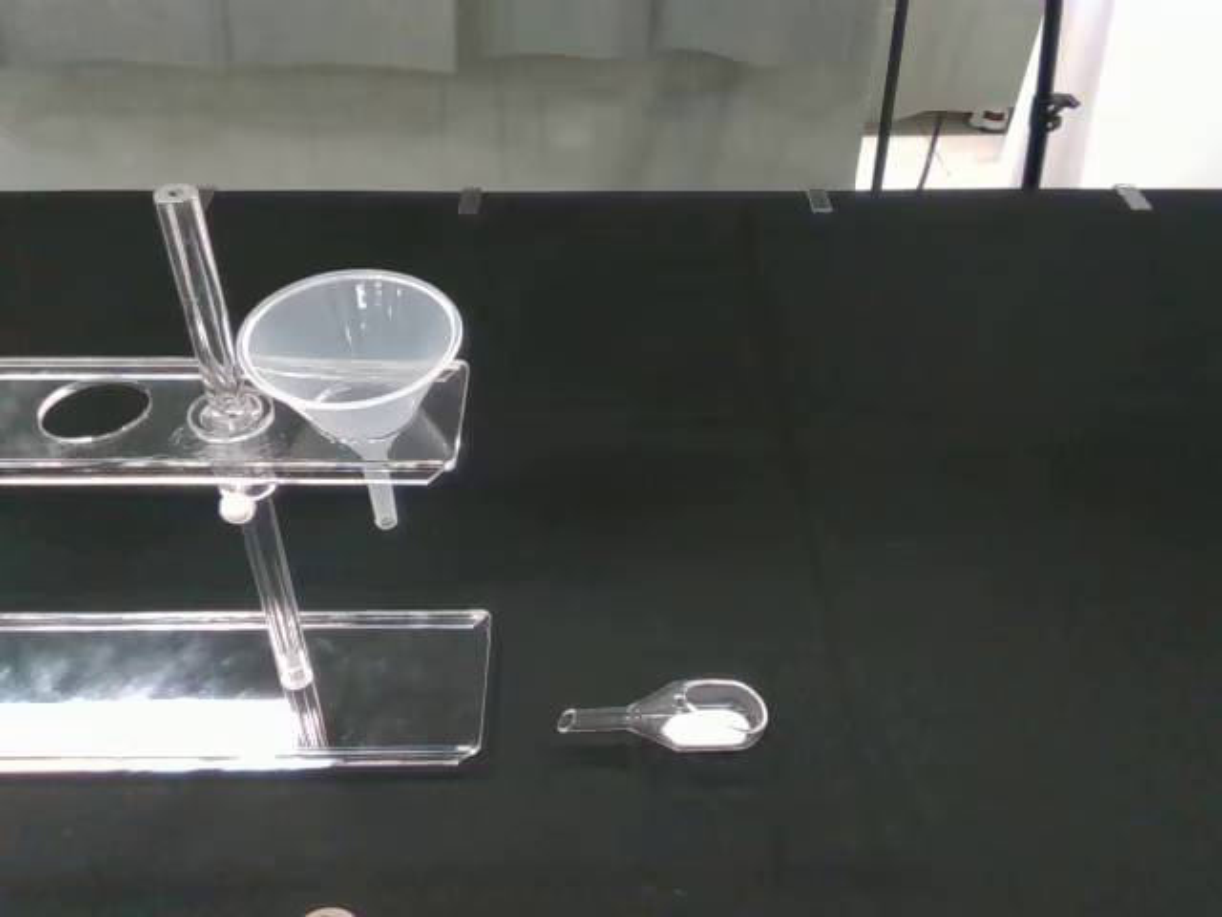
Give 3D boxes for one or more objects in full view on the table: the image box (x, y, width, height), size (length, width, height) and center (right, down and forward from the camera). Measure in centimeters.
- clear glass scoop: [558, 680, 210, 73]; [10.5, 3.0, 1.8]; [2.7, 13.4, 59.8] cm

